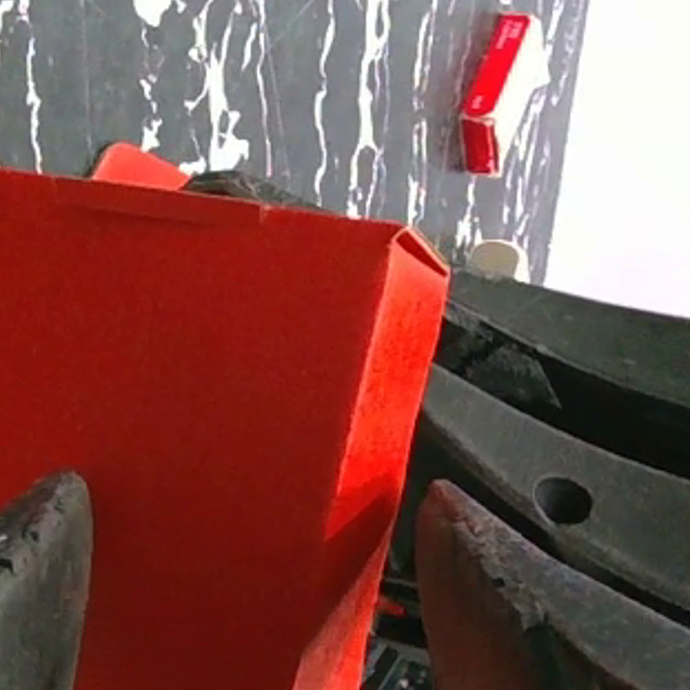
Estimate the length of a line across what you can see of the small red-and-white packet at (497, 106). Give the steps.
True size ≈ 7.7 cm
Edges: (471, 172), (534, 18)
Apparent size = √((534 − 471)² + (172 − 18)²) = 166 px
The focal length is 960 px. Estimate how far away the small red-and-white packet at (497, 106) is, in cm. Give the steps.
Depth = focal length × true size / apparent size = 960 × 7.7 / 166 = 44.5 cm
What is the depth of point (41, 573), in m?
0.114
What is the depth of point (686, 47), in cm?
65.8
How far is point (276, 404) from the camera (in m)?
0.138
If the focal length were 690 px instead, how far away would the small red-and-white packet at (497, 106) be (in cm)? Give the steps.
Depth = focal length × true size / apparent size = 690 × 7.7 / 166 = 32.0 cm
